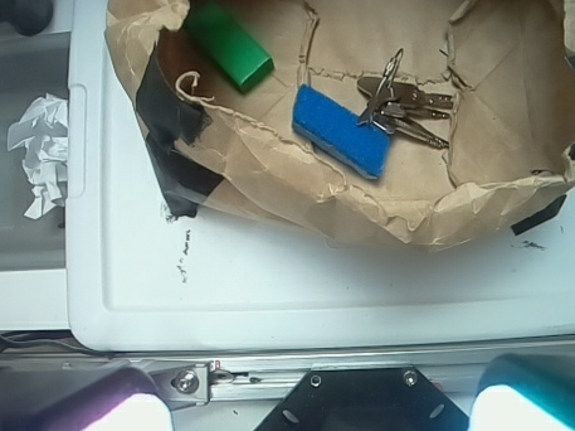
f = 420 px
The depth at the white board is 281 millimetres.
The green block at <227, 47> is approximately 30 millimetres in width.
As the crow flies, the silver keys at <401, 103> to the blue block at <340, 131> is 53 millimetres.
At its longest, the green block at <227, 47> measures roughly 69 millimetres.
